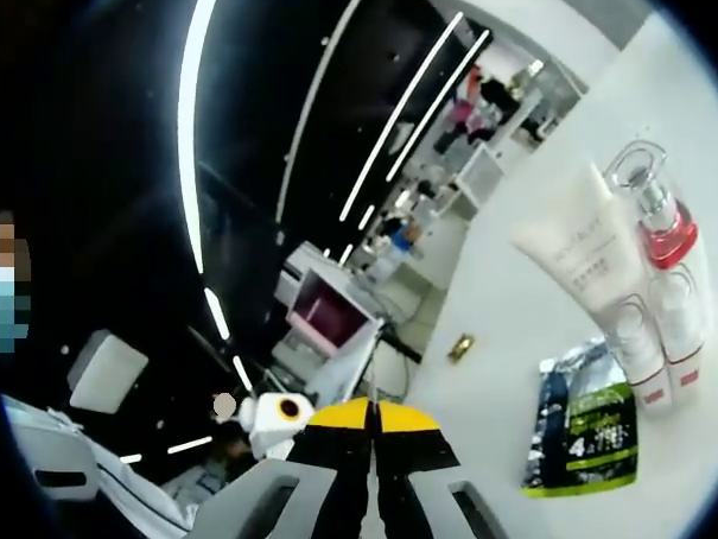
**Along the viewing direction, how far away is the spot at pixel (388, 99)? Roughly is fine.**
Depth: 329 centimetres.

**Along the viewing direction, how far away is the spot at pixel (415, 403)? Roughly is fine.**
Depth: 45 centimetres.

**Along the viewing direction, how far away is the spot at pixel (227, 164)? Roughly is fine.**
Depth: 228 centimetres.

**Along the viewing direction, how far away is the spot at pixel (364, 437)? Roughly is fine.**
Depth: 7 centimetres.

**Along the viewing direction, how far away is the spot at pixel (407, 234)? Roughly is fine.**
Depth: 292 centimetres.

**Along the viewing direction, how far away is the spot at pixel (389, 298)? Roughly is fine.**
Depth: 365 centimetres.

